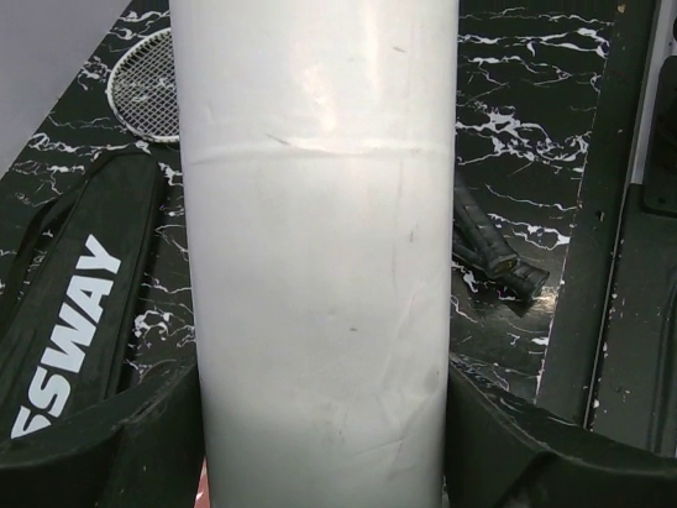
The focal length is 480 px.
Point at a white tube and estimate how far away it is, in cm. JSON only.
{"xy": [318, 101], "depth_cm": 8.7}
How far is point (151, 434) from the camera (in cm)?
9.9
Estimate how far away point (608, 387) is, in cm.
39.0
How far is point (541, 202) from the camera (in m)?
0.472
